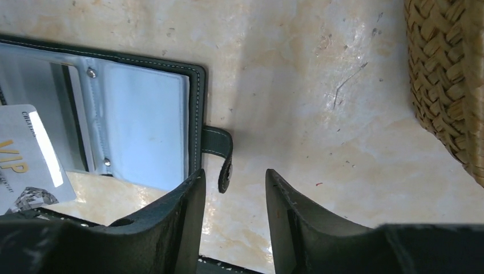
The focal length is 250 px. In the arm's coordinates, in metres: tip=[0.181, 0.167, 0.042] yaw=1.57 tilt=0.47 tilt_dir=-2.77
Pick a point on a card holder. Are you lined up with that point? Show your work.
Card holder: at (118, 102)
Going straight down, the gripper lands at: (243, 149)
Offset right in the picture ≈ -0.086 m
Offset up in the picture ≈ 0.032 m
Picture right, in the arm's axes = (cos(yaw), sin(yaw)) = (cos(1.57), sin(1.57)) = (0.001, 1.000)
Picture up, in the arm's axes = (-sin(yaw), cos(yaw)) = (-1.000, 0.001)
Move = offset right × picture right + offset up × picture up = -0.086 × (0.001, 1.000) + 0.032 × (-1.000, 0.001) = (-0.032, -0.086) m
Target = tip + move = (0.181, 0.167) + (-0.032, -0.086) = (0.149, 0.081) m
Length of the move = √((-0.032)² + (-0.086)²) = 0.092 m
Lined up (within 0.02 m)? 0.092 ≥ 0.02, so no
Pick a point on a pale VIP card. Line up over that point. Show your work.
Pale VIP card: at (36, 186)
Going straight down, the gripper lands at: (243, 149)
Offset right in the picture ≈ -0.138 m
Offset up in the picture ≈ -0.022 m
Picture right, in the arm's axes = (cos(yaw), sin(yaw)) = (cos(1.57), sin(1.57)) = (0.001, 1.000)
Picture up, in the arm's axes = (-sin(yaw), cos(yaw)) = (-1.000, 0.001)
Move = offset right × picture right + offset up × picture up = -0.138 × (0.001, 1.000) + (-0.022) × (-1.000, 0.001) = (0.022, -0.138) m
Target = tip + move = (0.181, 0.167) + (0.022, -0.138) = (0.203, 0.029) m
Length of the move = √(0.022² + (-0.138)²) = 0.140 m
Lined up already (within 0.02 m)? 0.140 ≥ 0.02, so no
